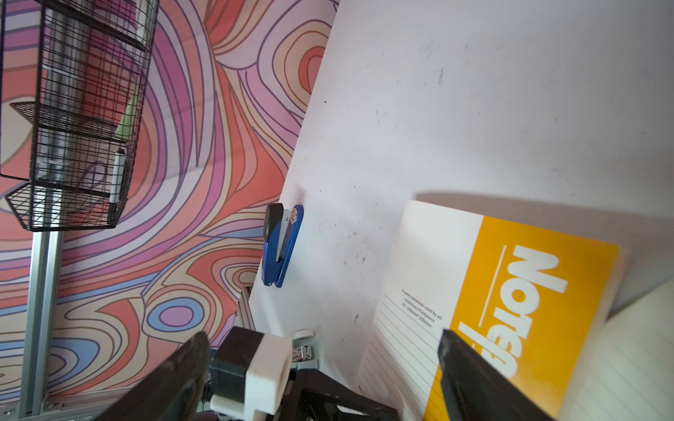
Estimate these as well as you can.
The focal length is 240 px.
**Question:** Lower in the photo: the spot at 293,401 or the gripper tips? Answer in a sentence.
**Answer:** In the photo, the spot at 293,401 appears lower than the gripper tips.

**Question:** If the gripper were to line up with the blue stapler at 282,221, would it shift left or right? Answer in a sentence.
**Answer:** Compared with the jaws, the blue stapler at 282,221 is off to the left.

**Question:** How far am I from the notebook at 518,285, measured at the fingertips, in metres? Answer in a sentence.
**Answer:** The gap from the gripper tips to the notebook at 518,285 is around 0.143 metres.

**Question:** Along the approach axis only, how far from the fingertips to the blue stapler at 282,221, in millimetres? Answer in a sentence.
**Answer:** Along where the gripper points, the separation between its tips and the blue stapler at 282,221 is 304 millimetres.

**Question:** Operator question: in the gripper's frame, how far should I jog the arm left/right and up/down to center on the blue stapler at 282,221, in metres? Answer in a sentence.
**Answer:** The alignment correction needed for the blue stapler at 282,221 in gripper coordinates is 0.084 metres left and 0.116 metres down.

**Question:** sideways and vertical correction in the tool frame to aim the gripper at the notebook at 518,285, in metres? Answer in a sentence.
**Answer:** The in-plane displacement from the gripper axis to the notebook at 518,285 amounts to 0.128 metres right and 0.026 metres down.

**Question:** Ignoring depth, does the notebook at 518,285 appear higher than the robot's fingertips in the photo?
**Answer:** Yes.

